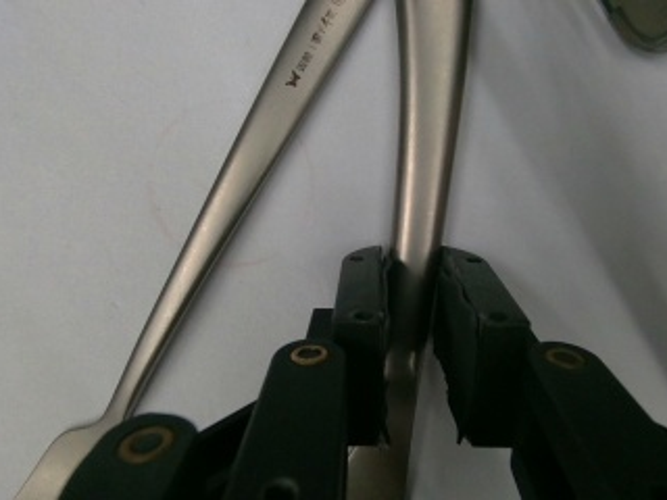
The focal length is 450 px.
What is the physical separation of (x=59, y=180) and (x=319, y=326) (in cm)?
7.3

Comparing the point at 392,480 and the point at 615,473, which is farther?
the point at 392,480

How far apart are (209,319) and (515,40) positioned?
3.78 inches

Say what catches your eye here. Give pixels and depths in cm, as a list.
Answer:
- knife (428, 136): 8.8 cm

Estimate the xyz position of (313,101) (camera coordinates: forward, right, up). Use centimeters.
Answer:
(10.4, -0.4, 3.4)

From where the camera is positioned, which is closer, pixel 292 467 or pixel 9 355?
pixel 292 467

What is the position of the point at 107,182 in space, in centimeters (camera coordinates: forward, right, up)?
(10.9, -5.2, 1.6)

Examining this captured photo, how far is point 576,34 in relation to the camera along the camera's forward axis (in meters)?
0.099

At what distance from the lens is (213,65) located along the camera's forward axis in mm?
105

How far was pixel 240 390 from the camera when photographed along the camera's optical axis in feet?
0.361

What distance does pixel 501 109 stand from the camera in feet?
0.334

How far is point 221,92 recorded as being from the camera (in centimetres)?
10.5

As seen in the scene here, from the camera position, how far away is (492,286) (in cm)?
7.5

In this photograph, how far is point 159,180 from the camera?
0.354 ft

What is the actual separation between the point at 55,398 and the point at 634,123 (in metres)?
0.152

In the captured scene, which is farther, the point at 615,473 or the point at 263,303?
the point at 263,303

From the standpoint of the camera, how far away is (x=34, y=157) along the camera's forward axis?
0.359ft
